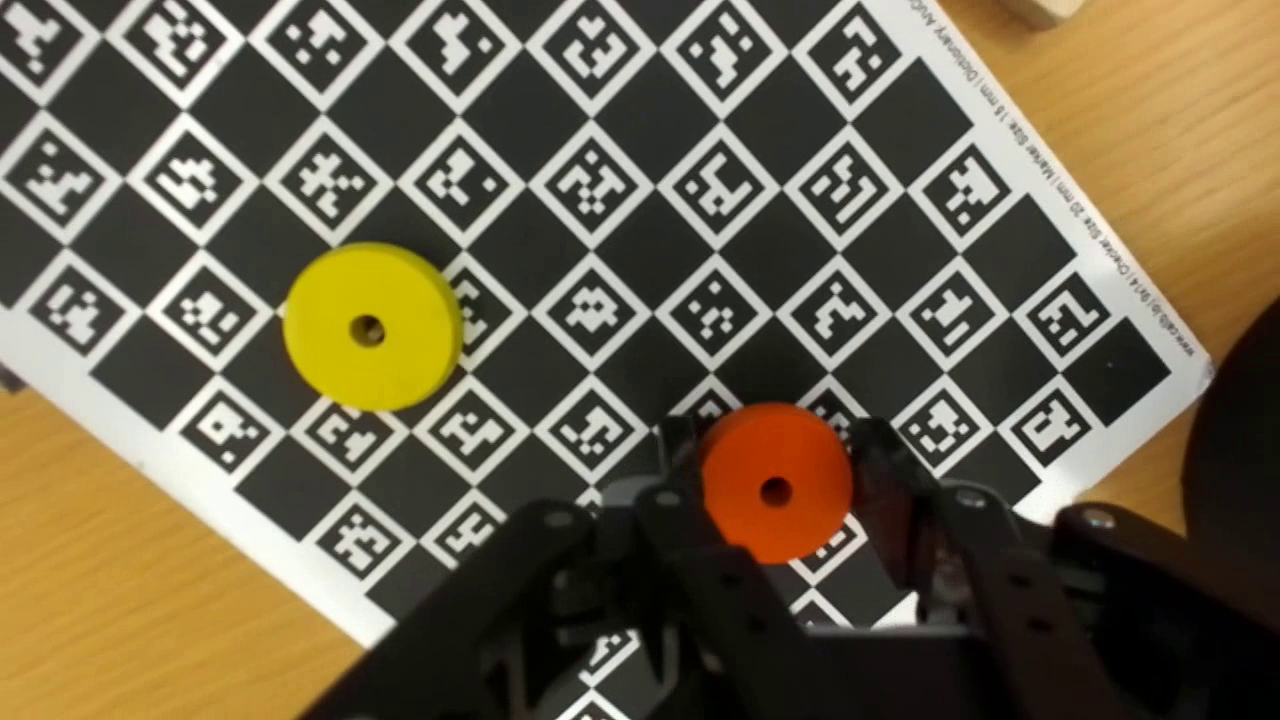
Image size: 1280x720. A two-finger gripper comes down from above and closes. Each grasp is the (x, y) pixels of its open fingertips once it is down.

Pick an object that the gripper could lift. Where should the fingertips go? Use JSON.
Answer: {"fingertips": [[300, 207], [458, 429]]}

